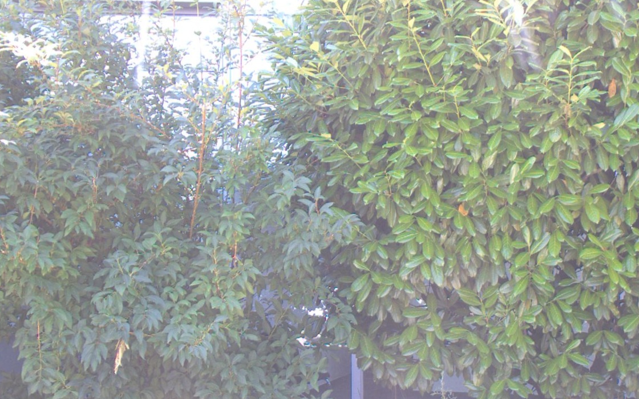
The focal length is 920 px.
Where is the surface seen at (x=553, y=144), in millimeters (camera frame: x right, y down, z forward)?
(1005, -227, 3917)

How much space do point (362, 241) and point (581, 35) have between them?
53.4 inches

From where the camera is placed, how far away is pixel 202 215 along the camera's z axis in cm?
434

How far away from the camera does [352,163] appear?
14.6ft

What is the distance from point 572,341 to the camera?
442 cm

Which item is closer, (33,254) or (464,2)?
(33,254)

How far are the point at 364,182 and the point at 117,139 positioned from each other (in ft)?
3.69

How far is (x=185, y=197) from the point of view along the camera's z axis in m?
4.40

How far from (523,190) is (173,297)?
1.59m

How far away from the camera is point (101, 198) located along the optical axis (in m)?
4.05

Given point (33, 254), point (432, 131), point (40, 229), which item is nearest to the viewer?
point (33, 254)

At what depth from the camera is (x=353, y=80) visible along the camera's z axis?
4.46m

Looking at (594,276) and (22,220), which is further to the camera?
(594,276)

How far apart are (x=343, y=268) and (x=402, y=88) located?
3.46ft

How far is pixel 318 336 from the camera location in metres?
4.73

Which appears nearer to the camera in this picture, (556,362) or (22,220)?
(22,220)

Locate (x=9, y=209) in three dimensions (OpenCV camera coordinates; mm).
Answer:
(-1251, 41, 3823)

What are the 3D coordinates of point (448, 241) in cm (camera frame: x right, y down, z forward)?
(61, 19, 430)

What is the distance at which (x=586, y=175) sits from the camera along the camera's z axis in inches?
157

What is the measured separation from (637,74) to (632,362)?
1.31 m

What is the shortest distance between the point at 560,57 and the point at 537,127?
0.33 metres

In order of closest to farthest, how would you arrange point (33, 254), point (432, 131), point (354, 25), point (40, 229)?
point (33, 254)
point (40, 229)
point (432, 131)
point (354, 25)

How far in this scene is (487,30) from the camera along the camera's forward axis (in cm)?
420
